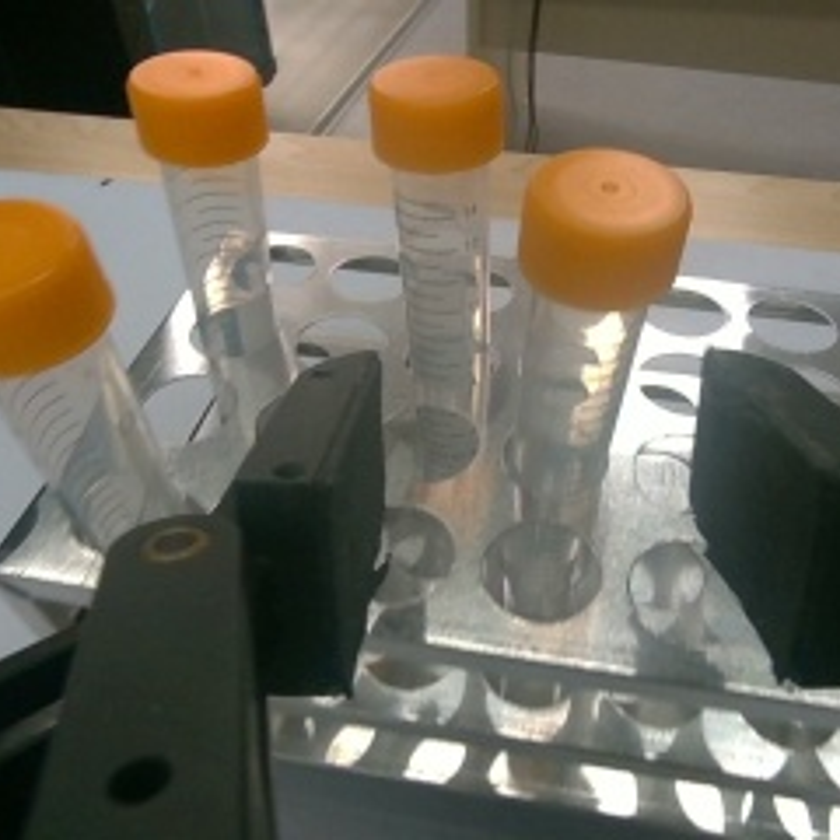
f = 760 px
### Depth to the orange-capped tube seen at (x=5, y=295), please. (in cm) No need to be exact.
About 8 cm.

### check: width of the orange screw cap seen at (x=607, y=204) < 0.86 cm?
No.

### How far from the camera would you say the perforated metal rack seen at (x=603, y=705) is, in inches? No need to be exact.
Depth: 4 in.

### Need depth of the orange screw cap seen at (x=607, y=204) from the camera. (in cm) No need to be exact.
About 9 cm.

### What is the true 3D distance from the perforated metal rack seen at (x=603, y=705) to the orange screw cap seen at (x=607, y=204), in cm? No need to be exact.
Just about 7 cm.

